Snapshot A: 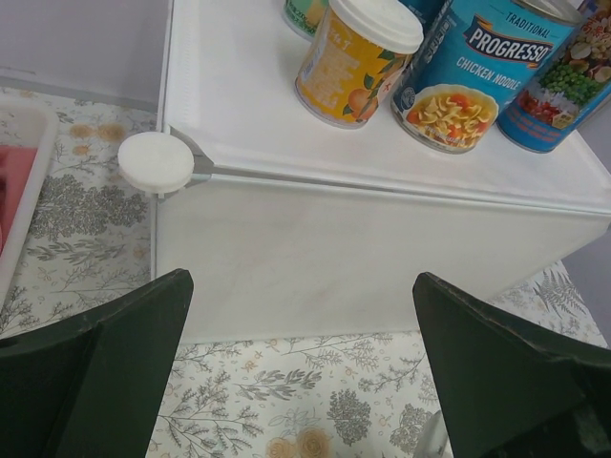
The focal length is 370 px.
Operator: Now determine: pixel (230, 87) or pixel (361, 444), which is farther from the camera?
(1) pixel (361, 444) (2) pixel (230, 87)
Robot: (1) pixel (361, 444)
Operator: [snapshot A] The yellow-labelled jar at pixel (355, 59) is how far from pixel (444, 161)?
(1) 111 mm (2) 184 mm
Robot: (1) 111 mm
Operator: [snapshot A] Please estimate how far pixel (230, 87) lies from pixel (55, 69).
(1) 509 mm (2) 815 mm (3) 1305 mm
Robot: (1) 509 mm
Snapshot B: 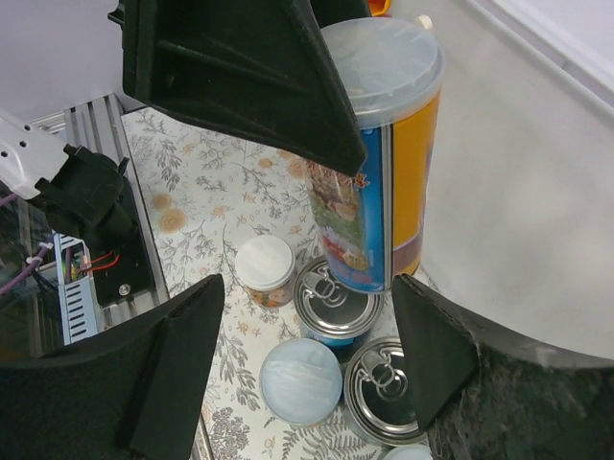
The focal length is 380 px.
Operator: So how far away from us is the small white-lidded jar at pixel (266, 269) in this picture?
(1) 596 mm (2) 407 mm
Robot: (2) 407 mm
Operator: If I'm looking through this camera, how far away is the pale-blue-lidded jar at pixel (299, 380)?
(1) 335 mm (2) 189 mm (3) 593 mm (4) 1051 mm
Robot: (1) 335 mm
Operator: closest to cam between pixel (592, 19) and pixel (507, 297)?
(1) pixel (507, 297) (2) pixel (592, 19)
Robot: (2) pixel (592, 19)
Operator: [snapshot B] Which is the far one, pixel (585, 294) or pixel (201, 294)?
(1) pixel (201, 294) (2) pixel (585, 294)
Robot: (2) pixel (585, 294)
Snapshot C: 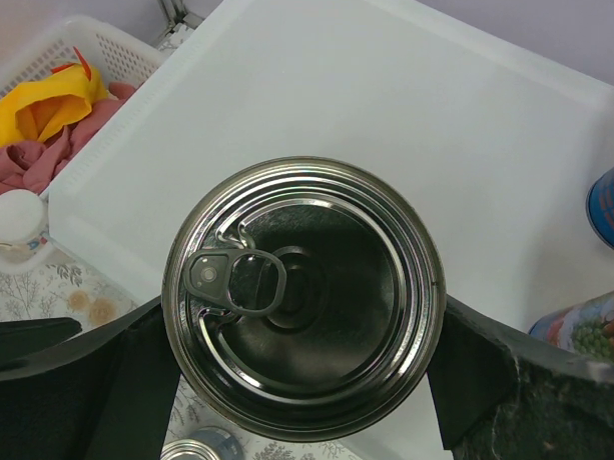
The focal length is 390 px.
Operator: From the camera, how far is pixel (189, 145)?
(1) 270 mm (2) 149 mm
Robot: (1) 270 mm
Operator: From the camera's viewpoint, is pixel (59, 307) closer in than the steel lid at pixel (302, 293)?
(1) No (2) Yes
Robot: (1) No
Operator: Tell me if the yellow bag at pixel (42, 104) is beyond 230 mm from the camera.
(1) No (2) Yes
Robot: (2) Yes
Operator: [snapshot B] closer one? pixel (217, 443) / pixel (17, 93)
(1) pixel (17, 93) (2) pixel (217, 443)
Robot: (2) pixel (217, 443)
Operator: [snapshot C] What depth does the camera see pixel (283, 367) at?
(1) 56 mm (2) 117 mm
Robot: (2) 117 mm
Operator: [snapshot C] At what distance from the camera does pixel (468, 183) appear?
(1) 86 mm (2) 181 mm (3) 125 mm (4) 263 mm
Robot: (4) 263 mm
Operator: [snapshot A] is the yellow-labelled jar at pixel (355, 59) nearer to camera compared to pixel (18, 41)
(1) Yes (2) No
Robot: (1) Yes
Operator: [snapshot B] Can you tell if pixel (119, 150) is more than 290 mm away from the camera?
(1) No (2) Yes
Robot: (2) Yes
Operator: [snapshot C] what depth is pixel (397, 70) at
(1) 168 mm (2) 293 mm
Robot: (2) 293 mm
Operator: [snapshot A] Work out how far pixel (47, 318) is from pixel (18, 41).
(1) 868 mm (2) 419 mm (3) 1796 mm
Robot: (2) 419 mm
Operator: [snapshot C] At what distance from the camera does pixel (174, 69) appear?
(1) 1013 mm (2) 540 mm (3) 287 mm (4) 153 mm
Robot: (3) 287 mm
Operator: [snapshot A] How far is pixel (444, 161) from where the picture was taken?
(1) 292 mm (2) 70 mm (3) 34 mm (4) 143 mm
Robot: (1) 292 mm
